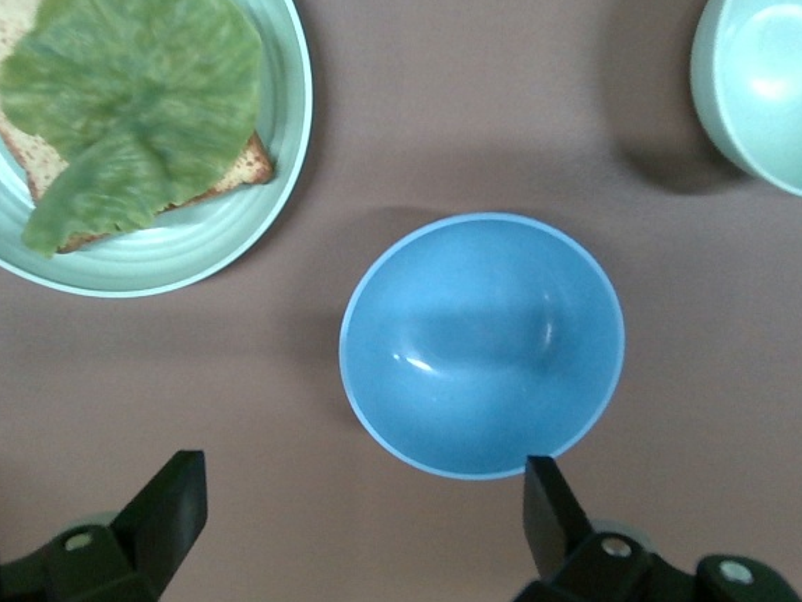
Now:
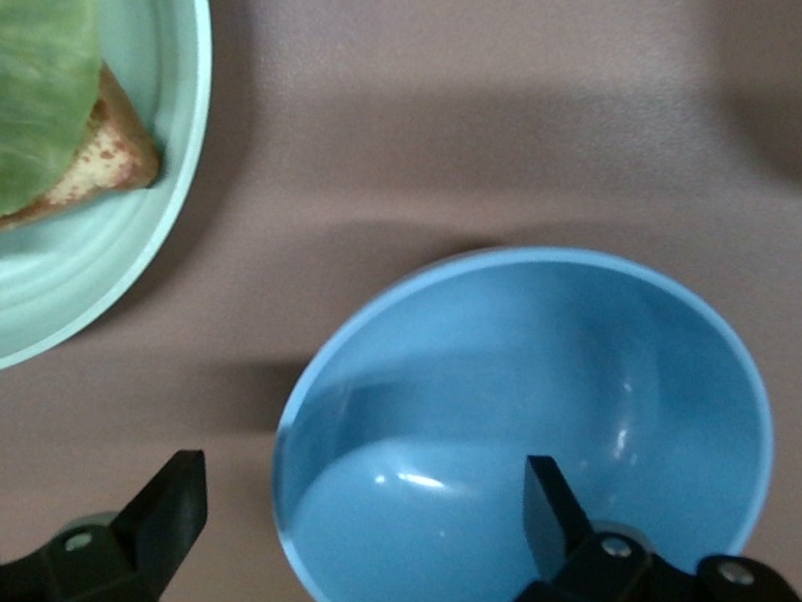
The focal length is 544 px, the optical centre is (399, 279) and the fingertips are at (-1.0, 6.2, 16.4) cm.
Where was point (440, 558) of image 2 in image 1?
[434, 413]
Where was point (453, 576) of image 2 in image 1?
[441, 428]
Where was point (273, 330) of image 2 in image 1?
[332, 275]
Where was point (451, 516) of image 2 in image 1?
[440, 390]
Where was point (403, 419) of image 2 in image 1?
[412, 325]
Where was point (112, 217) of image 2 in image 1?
[241, 202]
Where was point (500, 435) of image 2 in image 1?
[472, 343]
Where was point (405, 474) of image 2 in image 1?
[412, 360]
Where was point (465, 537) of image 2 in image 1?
[449, 404]
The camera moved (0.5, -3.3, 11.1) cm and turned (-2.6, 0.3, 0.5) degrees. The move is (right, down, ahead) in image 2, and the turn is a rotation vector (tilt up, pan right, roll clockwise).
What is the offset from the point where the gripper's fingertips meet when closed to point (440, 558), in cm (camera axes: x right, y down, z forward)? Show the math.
Match in image 1: (434, 413)
Lens distortion: small
With the camera's turn undone = (434, 413) rotated by (2.6, -0.3, -0.5) degrees = (432, 387)
Parallax in y = 387 − 558 = -171 px
Pixels from centre = 387 − 279 = 108 px
Depth = (focal length × move down − pixels from centre × move ahead) ÷ parallax = (544 × (-3.3) − 108 × 11.1) ÷ (-171) = (-1795.2 − 1198.8) ÷ (-171) = -2994 ÷ (-171) = 17.5 cm
Right of the camera = (x − centre x) × depth ÷ focal length = (440 − 399) × 17.5 ÷ 544 = 1.3 cm
Down from the camera = (y − centre y) × depth ÷ focal length = (558 − 279) × 17.5 ÷ 544 = 9.0 cm
Offset = (right, down, depth) − fingertips = (1.3, 9.0, 17.5) − (-1.0, 6.2, 16.4) = (2.3, 2.8, 1.1) cm
Would the fingertips close on that exact spot? no
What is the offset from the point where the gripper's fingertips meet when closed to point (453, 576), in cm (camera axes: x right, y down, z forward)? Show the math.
Match in image 1: (441, 428)
Lens distortion: small
With the camera's turn undone = (441, 428) rotated by (2.6, -0.3, -0.5) degrees = (439, 401)
Parallax in y = 401 − 576 = -175 px
Pixels from centre = 401 − 279 = 122 px
Depth = (focal length × move down − pixels from centre × move ahead) ÷ parallax = (544 × (-3.3) − 122 × 11.1) ÷ (-175) = (-1795.2 − 1354.2) ÷ (-175) = -3149.4 ÷ (-175) = 18.0 cm
Right of the camera = (x − centre x) × depth ÷ focal length = (453 − 399) × 18.0 ÷ 544 = 1.8 cm
Down from the camera = (y − centre y) × depth ÷ focal length = (576 − 279) × 18.0 ÷ 544 = 9.8 cm
Offset = (right, down, depth) − fingertips = (1.8, 9.8, 18.0) − (-1.0, 6.2, 16.4) = (2.8, 3.6, 1.6) cm
Would the fingertips close on that exact spot? no
